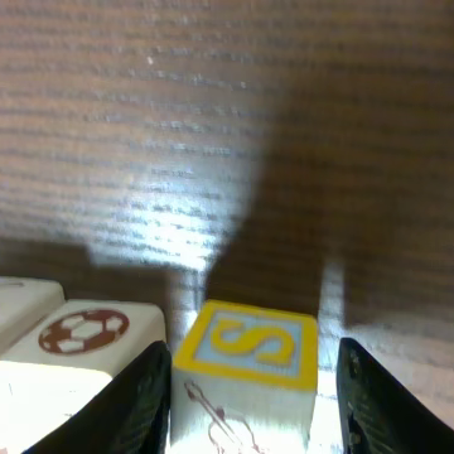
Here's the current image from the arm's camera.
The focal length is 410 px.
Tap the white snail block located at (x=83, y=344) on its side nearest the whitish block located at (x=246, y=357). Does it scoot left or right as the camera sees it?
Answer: Left.
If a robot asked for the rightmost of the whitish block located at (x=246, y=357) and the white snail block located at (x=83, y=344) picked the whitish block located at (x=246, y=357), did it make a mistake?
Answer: No.
